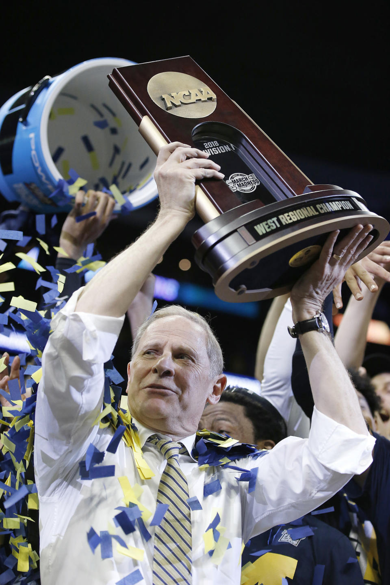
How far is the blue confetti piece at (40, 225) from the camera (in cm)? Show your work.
Edges: (40, 214), (41, 234)
Real size ≈ 4.3 cm
Size in the image = √((41 − 40)² + (234 − 214)²) = 20 px
Focal length ≈ 1870 px
Depth = focal length × real size ÷ size in the image = 1870 × 4.3 ÷ 20 = 402.1 cm
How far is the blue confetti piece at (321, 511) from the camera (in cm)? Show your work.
Edges: (311, 514), (334, 508)
Real size ≈ 4.8 cm
Size in the image = √((334 − 311)² + (514 − 508)²) = 24 px
Depth = focal length × real size ÷ size in the image = 1870 × 4.8 ÷ 24 = 374.0 cm
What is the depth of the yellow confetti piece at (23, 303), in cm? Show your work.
Edges: (11, 298), (36, 309)
Real size ≈ 4.9 cm
Size in the image = √((36 − 11)² + (309 − 298)²) = 27 px
Depth = focal length × real size ÷ size in the image = 1870 × 4.9 ÷ 27 = 339.4 cm
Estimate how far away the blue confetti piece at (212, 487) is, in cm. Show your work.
Edges: (203, 493), (220, 484)
Real size ≈ 3.6 cm
Size in the image = √((220 − 203)² + (493 − 484)²) = 19 px
Depth = focal length × real size ÷ size in the image = 1870 × 3.6 ÷ 19 = 354.3 cm
